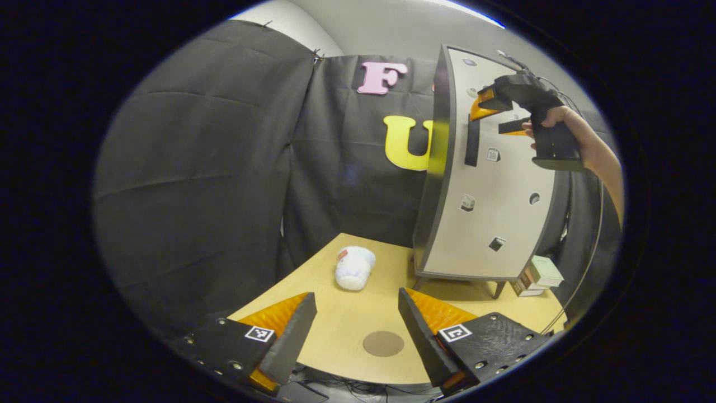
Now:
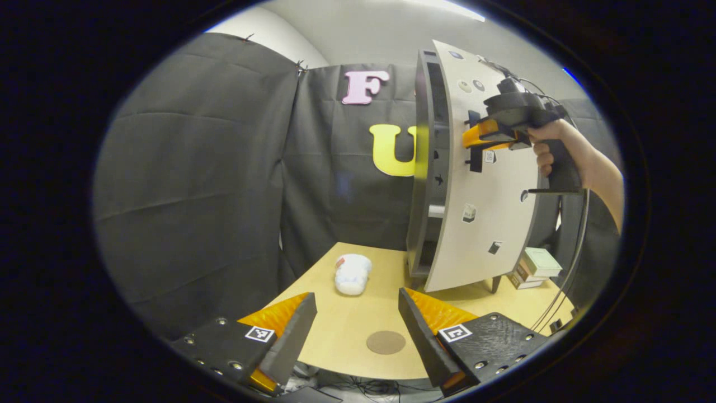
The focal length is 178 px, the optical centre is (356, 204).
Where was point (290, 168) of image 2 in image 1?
[298, 153]
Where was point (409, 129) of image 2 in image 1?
[425, 122]
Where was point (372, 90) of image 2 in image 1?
[389, 82]
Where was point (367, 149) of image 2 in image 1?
[379, 140]
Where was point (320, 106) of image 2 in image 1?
[335, 93]
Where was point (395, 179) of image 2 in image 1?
[406, 172]
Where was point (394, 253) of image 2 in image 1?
[399, 249]
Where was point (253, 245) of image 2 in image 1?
[253, 231]
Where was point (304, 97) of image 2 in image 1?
[318, 83]
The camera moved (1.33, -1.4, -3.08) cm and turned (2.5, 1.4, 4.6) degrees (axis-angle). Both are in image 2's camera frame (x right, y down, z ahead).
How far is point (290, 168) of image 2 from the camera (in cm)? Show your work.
Same point in image 1: (298, 153)
Lens distortion: too large to triangulate
Depth by eye ≈ 93.5 cm
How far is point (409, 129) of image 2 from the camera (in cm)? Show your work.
Same point in image 1: (425, 122)
Lens distortion: too large to triangulate
Depth by eye ≈ 81.9 cm
